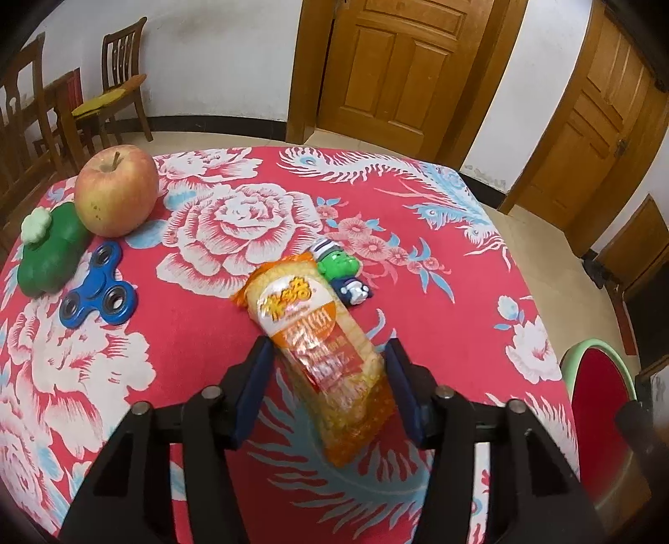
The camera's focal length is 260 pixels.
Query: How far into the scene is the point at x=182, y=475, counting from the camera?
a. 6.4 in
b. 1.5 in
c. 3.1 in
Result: c. 3.1 in
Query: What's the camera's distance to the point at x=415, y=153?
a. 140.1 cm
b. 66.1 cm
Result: a. 140.1 cm
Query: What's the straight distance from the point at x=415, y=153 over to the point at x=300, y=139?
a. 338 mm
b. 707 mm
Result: b. 707 mm
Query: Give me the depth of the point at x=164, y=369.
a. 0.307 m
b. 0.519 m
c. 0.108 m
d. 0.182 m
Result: c. 0.108 m
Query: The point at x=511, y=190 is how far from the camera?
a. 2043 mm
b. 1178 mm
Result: b. 1178 mm
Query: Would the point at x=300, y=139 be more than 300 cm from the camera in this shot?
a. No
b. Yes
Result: a. No
